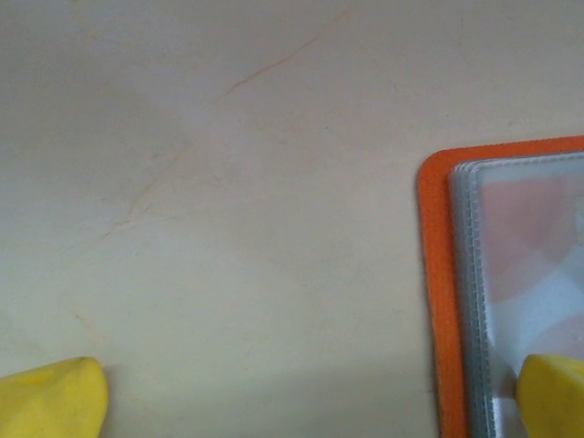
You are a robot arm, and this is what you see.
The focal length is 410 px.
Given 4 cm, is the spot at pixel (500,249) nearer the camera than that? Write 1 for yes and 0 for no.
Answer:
0
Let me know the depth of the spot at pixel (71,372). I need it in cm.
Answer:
roughly 8.4 cm
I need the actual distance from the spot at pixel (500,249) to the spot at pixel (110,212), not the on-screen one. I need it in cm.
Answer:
roughly 9.3 cm
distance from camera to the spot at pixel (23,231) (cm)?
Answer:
roughly 9.8 cm
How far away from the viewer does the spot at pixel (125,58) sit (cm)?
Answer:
roughly 9.9 cm
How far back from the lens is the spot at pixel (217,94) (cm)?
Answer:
roughly 9.9 cm
